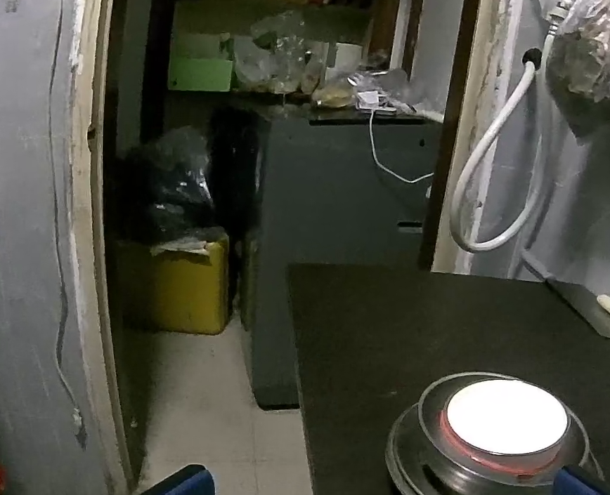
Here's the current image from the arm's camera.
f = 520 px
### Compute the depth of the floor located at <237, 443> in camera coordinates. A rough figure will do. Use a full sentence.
The distance between the lens and the floor located at <237, 443> is 1405 millimetres.

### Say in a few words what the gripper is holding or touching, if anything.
Nothing

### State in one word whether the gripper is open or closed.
Open

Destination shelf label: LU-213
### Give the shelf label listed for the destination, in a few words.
LU-213

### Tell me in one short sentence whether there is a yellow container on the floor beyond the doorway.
Yes, there is a yellow container on the floor beyond the doorway.

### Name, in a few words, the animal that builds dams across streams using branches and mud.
The beaver

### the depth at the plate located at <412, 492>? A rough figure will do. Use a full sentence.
The camera's distance to the plate located at <412, 492> comes out to 296 millimetres.

